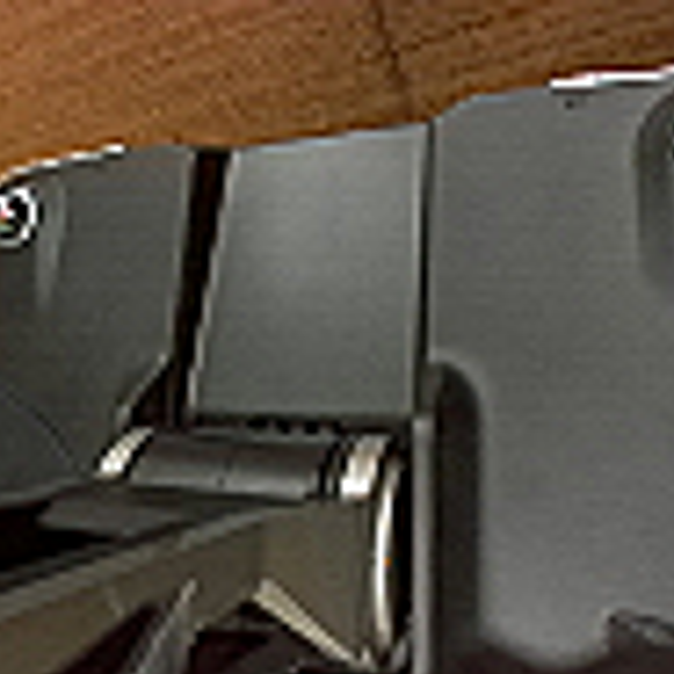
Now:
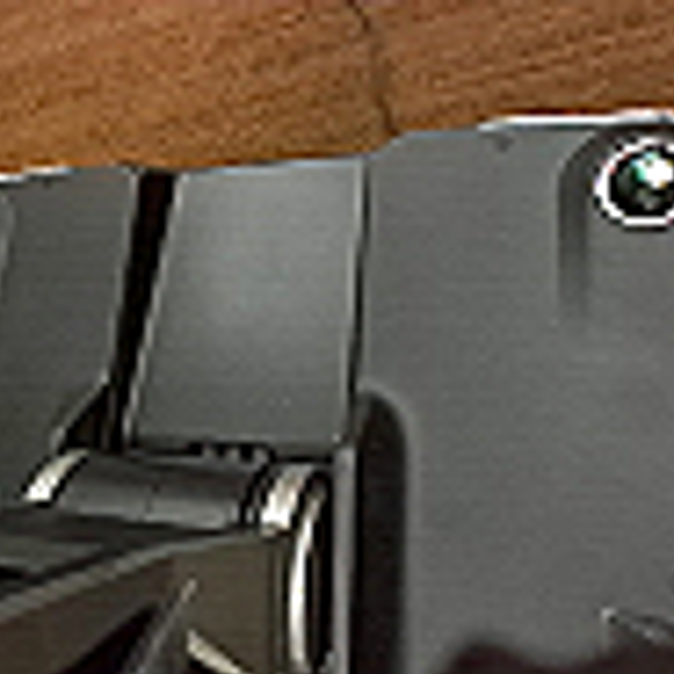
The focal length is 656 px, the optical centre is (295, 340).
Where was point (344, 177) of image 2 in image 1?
[403, 145]
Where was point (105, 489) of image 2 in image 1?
[177, 463]
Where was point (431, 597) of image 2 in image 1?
[513, 569]
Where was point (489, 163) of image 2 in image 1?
[560, 122]
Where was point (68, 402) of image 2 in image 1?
[132, 380]
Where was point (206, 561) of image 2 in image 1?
[297, 525]
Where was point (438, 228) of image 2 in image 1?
[508, 192]
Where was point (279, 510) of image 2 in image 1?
[358, 480]
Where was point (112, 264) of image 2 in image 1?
[170, 242]
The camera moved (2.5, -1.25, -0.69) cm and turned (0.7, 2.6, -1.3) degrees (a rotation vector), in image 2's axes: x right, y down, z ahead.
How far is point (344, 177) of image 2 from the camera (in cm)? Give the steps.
In image 1: (403, 145)
Lens distortion: small
With the camera's turn undone = (403, 145) rotated by (-0.7, -2.6, 1.3) degrees = (377, 157)
Parallax in x = 377 − 344 = 33 px
Pixels from centre = 377 − 295 = 82 px
Depth = (focal length × move right − pixels from centre × move ahead) ÷ parallax = (656 × 2.5 − 82 × (-0.69)) ÷ 33 = (1640 − (-56.58)) ÷ 33 = 1696.58 ÷ 33 = 51.4 cm
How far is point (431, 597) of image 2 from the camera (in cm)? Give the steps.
In image 1: (513, 569)
Lens distortion: small
With the camera's turn undone = (513, 569) rotated by (-0.7, -2.6, 1.3) degrees = (476, 579)
Parallax in x = 476 − 431 = 45 px
Pixels from centre = 476 − 295 = 181 px
Depth = (focal length × move right − pixels from centre × move ahead) ÷ parallax = (656 × 2.5 − 181 × (-0.69)) ÷ 45 = (1640 − (-124.89)) ÷ 45 = 1764.89 ÷ 45 = 39.2 cm
